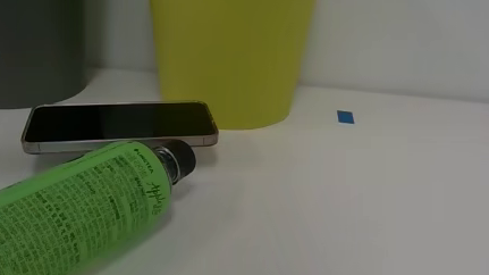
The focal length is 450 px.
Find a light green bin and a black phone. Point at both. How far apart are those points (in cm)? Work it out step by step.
Light green bin: pixel (234, 5), depth ≈ 41.2 cm
Black phone: pixel (118, 125), depth ≈ 38.9 cm
Gap in the image plane ≈ 15.3 cm
Depth gap = 41.2 − 38.9 = 2.3 cm
Total distance = √(gap in the image plane² + depth gap²) = √(15.3² + 2.3²) = 15.5 cm
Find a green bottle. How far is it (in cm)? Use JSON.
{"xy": [68, 219], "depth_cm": 25.0}
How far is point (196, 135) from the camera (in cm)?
38.4
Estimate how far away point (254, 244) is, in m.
0.322
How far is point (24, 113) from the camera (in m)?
0.490
